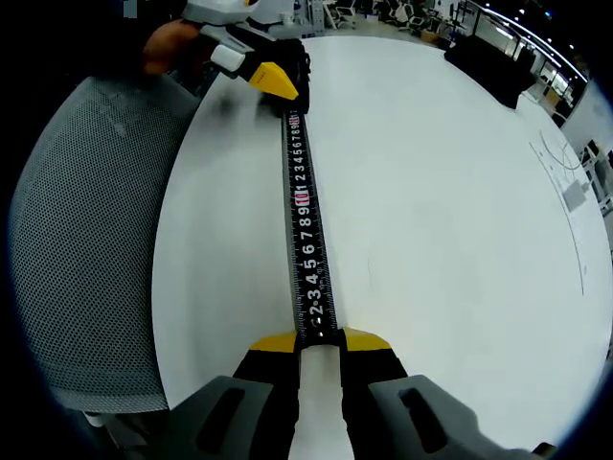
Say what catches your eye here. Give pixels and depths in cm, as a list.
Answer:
- numbered steel blade [306,230]: 13.7 cm

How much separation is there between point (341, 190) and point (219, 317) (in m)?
0.14

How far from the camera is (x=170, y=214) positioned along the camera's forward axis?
16.9 cm

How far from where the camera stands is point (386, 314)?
12.4 cm

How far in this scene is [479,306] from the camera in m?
0.12

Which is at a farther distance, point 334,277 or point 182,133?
point 182,133

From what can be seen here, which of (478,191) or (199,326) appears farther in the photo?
(478,191)

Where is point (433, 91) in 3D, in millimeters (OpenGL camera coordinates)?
(185, 224, -218)

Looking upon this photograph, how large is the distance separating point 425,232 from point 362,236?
0.170 feet

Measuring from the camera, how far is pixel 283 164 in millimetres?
171

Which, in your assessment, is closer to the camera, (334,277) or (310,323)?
(310,323)

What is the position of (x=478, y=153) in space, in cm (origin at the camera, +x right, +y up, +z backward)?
(19.4, 9.6, -16.9)

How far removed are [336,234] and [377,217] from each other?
35mm

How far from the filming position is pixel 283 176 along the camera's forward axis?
169 millimetres

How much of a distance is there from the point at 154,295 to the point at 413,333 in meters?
0.22

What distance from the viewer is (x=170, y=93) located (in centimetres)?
20.2

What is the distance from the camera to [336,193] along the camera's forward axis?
159mm

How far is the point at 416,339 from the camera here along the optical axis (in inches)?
4.53
